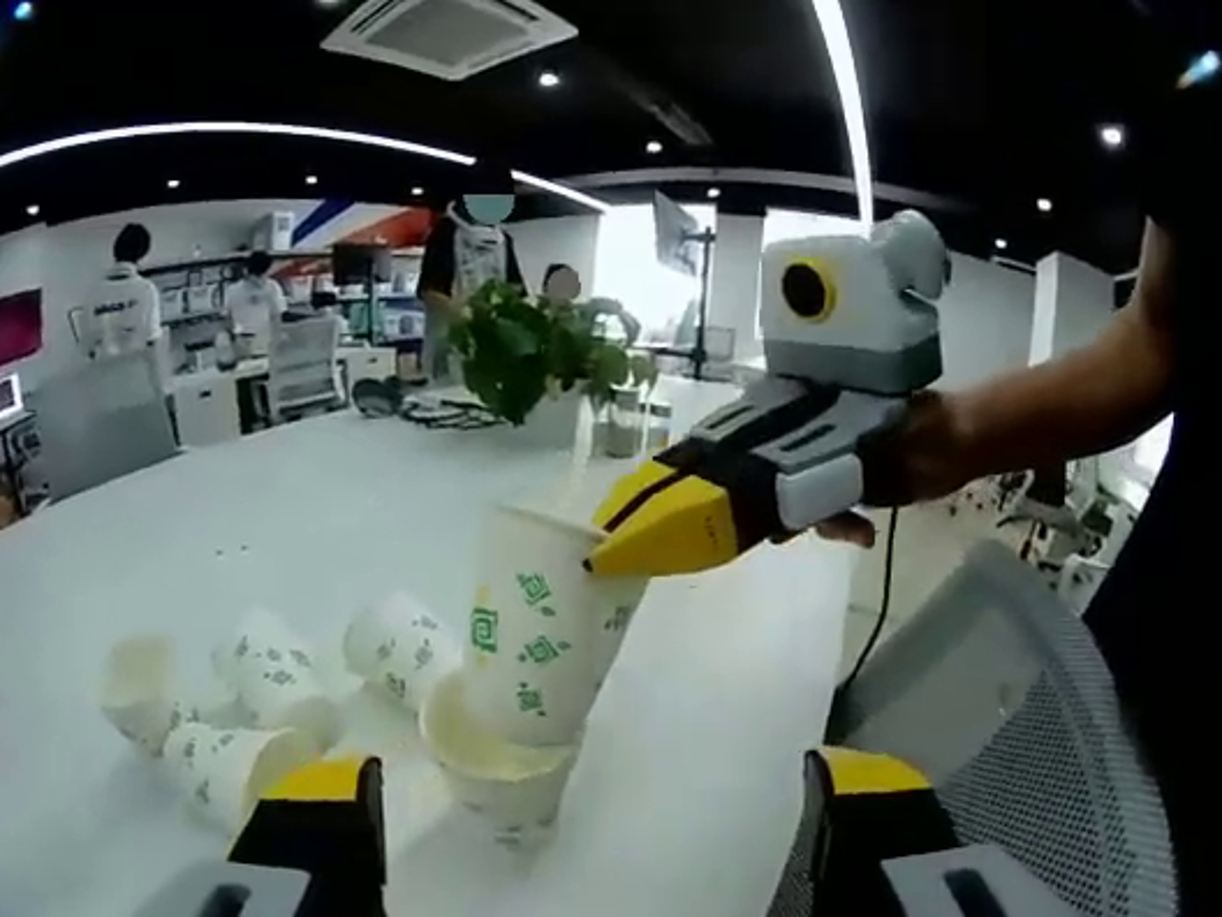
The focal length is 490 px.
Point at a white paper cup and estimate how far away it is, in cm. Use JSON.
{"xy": [549, 621], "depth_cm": 16.8}
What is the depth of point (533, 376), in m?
0.811
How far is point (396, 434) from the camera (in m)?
0.948
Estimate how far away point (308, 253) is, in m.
4.203
